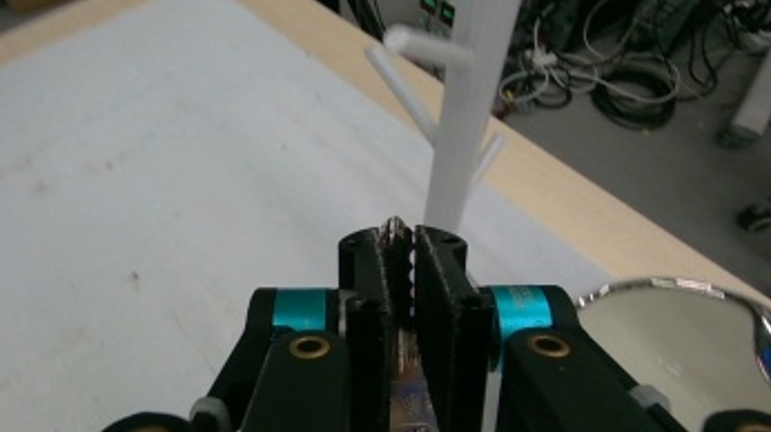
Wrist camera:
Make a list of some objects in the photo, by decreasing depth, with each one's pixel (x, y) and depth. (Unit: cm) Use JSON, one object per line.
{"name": "black cable", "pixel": [711, 81], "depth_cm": 140.7}
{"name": "black cable", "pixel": [555, 96], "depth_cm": 138.1}
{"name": "black cable", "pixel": [633, 114], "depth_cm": 132.7}

